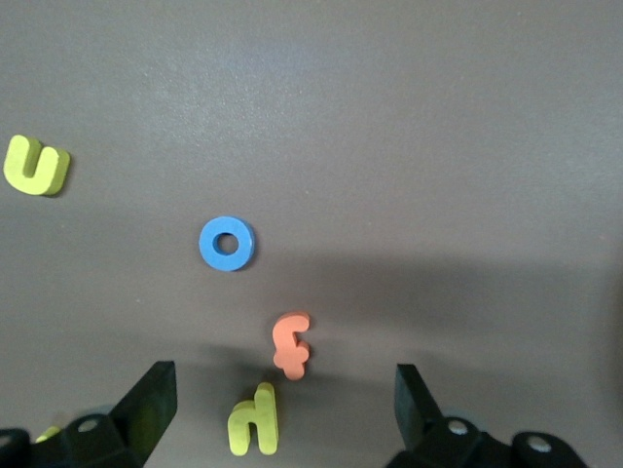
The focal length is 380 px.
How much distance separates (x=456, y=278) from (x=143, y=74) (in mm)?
173

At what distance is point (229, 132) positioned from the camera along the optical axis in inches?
6.84

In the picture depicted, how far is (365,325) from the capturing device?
18.1cm

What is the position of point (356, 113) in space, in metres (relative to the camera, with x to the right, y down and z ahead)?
(0.019, -0.055, 0.171)

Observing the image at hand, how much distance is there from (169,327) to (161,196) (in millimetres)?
64

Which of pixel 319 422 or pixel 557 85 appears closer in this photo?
pixel 557 85

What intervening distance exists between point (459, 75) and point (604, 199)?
86 millimetres

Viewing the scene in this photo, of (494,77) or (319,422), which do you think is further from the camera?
(319,422)

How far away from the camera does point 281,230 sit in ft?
0.58

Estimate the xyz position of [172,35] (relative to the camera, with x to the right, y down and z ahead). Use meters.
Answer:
(-0.064, -0.091, 0.170)

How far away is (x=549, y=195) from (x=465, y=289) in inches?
2.24

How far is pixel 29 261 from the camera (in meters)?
0.18

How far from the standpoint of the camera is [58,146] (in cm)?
17.7

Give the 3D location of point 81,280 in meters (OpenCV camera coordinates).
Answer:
(-0.114, 0.022, 0.184)

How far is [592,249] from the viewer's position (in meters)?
0.17

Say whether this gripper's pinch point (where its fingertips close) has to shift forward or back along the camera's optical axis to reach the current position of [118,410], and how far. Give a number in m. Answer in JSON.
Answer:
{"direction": "back", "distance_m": 0.049}

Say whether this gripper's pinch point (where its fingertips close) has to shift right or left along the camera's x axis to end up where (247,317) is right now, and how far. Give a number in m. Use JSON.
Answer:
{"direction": "left", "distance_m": 0.021}

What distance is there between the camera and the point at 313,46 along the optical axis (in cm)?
16.8

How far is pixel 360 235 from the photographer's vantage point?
0.578 feet

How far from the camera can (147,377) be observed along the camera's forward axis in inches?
5.24

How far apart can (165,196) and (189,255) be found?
3.0 cm

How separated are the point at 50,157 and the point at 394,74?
0.525 ft

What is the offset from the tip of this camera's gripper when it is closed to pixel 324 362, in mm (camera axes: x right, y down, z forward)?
(16, 2, 19)

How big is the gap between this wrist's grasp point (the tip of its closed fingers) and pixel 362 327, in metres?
0.04
